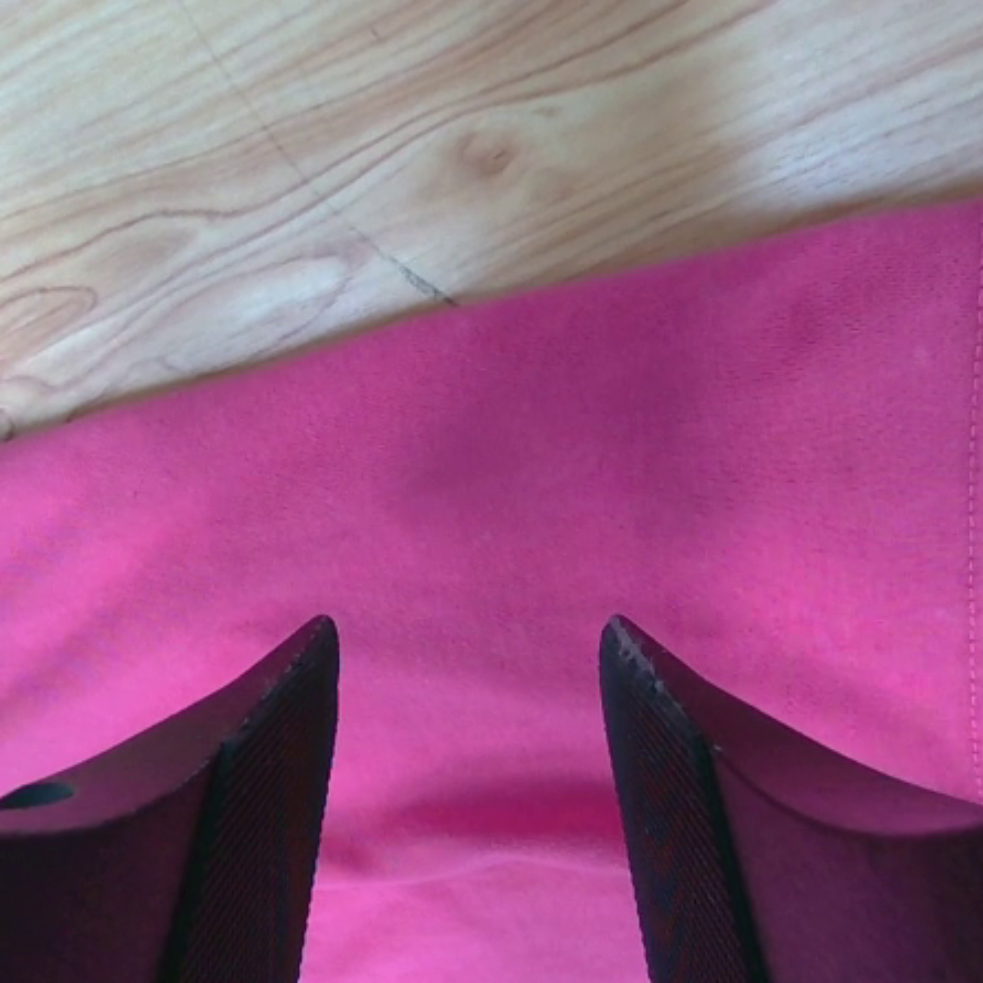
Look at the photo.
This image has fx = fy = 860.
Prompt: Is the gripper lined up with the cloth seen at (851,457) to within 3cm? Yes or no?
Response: No.

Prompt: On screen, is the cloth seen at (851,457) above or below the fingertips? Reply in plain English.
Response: The cloth seen at (851,457) appears above the fingertips in the image.

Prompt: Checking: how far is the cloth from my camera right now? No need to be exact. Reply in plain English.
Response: Roughly 15cm from the viewpoint.

